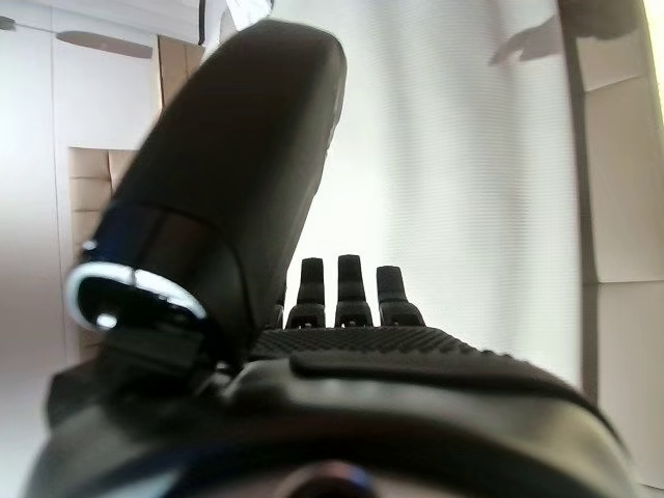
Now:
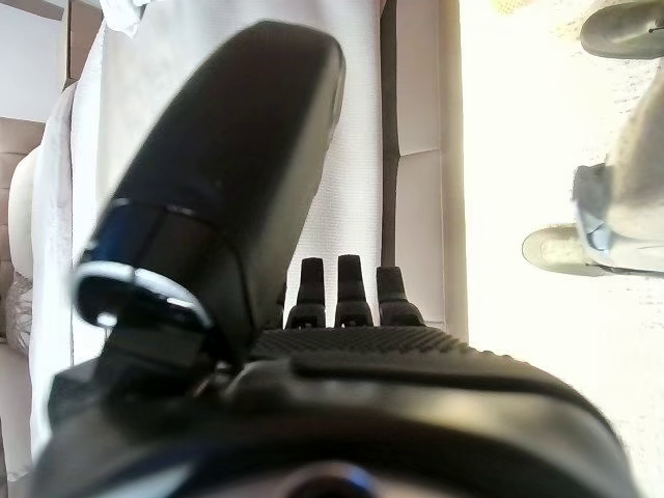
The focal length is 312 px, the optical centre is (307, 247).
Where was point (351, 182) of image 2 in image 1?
[549, 121]
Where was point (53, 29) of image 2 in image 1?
[147, 66]
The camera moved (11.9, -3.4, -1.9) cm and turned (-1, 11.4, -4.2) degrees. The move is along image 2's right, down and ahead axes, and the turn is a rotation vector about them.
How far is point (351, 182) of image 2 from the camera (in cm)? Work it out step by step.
In image 1: (549, 121)
Lens distortion: small
With the camera's turn undone = (549, 121) rotated by (1, -11.4, 4.2) degrees = (470, 144)
Shift in x = 470 - 351 = 119 px
Pixels from centre = 470 - 307 = 163 px
Depth = (focal length * move right - pixels from centre * move ahead) / shift = (312 * 11.9 - 163 * (-1.9)) / 119 = (3712.8 - (-309.7)) / 119 = 4022.5 / 119 = 33.8 cm
